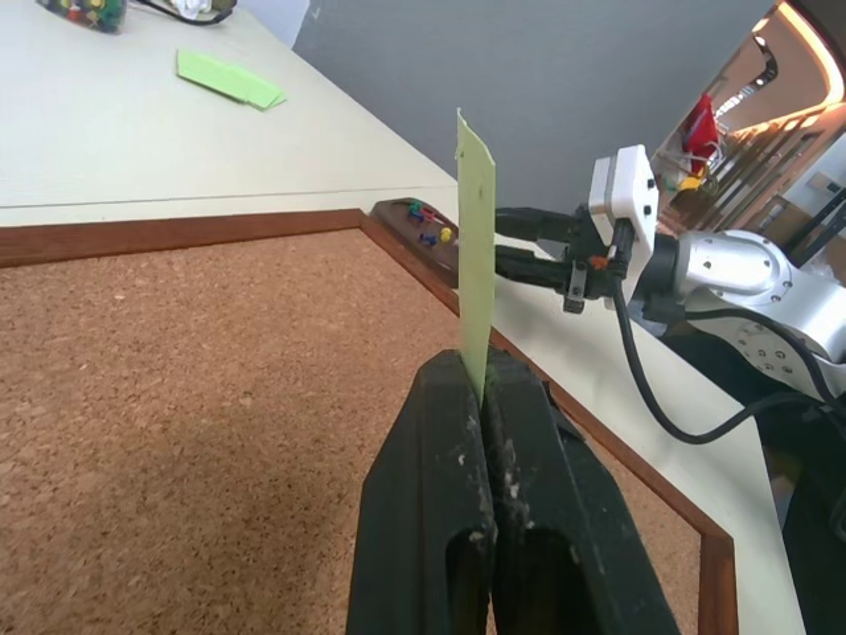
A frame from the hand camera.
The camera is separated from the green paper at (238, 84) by 18.5 in.
